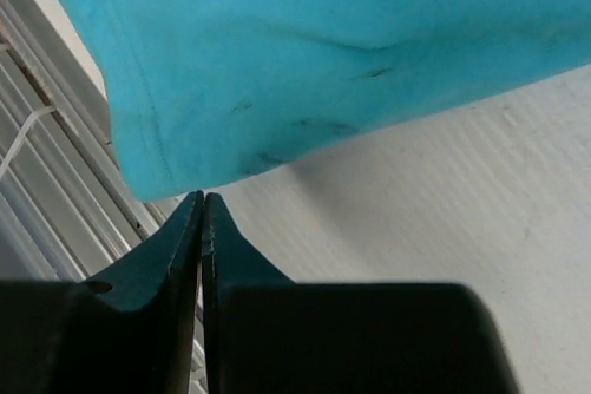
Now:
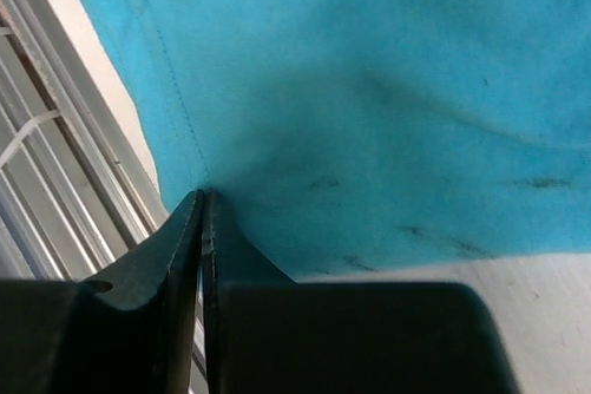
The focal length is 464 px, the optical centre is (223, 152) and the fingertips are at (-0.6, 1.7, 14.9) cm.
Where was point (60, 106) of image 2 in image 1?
[56, 102]
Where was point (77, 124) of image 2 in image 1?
[71, 115]
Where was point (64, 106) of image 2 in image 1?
[59, 101]
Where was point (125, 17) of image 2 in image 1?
[92, 5]
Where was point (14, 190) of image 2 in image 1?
[21, 182]
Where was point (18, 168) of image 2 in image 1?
[23, 160]
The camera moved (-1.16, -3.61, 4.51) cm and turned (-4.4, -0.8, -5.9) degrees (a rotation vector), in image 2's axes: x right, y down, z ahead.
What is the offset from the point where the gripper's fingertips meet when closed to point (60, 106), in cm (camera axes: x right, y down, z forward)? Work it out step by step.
Same point in image 1: (56, 102)
Lens distortion: small
Corrected for the turn = (56, 102) rotated by (4.4, 0.8, 5.9) degrees = (69, 49)
Parallax in y = 49 − 106 = -57 px
Pixels from centre = 49 − 152 = -103 px
Depth = (focal length × move down − pixels from centre × move ahead) / parallax = (464 × (-3.61) − (-103) × 4.51) / (-57) = (-1675.04 − (-464.53)) / (-57) = -1210.51 / (-57) = 21.2 cm
Right of the camera = (x − centre x) × depth / focal length = (60 − 223) × 21.2 / 464 = -7.4 cm
Down from the camera = (y − centre y) × depth / focal length = (106 − 152) × 21.2 / 464 = -2.1 cm
Offset = (right, down, depth) − fingertips = (-7.4, -2.1, 21.2) − (-0.6, 1.7, 14.9) = (-6.8, -3.8, 6.3) cm
Would the fingertips close on that exact spot? no
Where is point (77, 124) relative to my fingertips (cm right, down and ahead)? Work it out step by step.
Same point in image 1: (71, 115)
Lens distortion: small
Corrected for the turn = (71, 115) rotated by (4.4, 0.8, 5.9) degrees = (83, 64)
Parallax in y = 64 − 124 = -60 px
Pixels from centre = 64 − 152 = -88 px
Depth = (focal length × move down − pixels from centre × move ahead) / parallax = (464 × (-3.61) − (-88) × 4.51) / (-60) = (-1675.04 − (-396.88)) / (-60) = -1278.16 / (-60) = 21.3 cm
Right of the camera = (x − centre x) × depth / focal length = (77 − 223) × 21.3 / 464 = -6.7 cm
Down from the camera = (y − centre y) × depth / focal length = (124 − 152) × 21.3 / 464 = -1.3 cm
Offset = (right, down, depth) − fingertips = (-6.7, -1.3, 21.3) − (-0.6, 1.7, 14.9) = (-6.1, -3.0, 6.4) cm
Would the fingertips close on that exact spot? no
